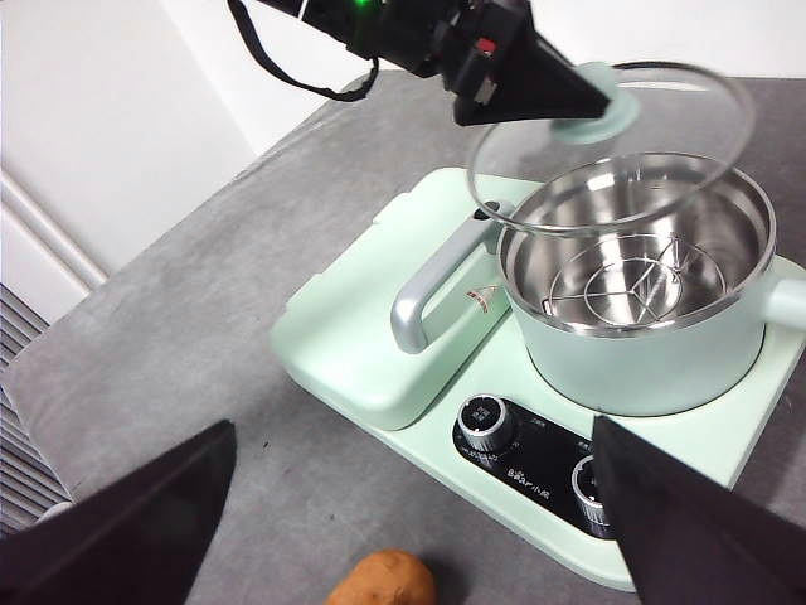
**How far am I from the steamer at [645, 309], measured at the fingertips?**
28.6 cm

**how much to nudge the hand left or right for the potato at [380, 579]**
Left 2.0 cm

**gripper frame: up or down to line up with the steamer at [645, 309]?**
Down

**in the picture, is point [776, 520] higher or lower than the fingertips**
Lower

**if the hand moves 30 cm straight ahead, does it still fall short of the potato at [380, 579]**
No

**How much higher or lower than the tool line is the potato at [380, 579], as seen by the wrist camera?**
Down 21.4 cm

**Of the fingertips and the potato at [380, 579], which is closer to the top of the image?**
The fingertips

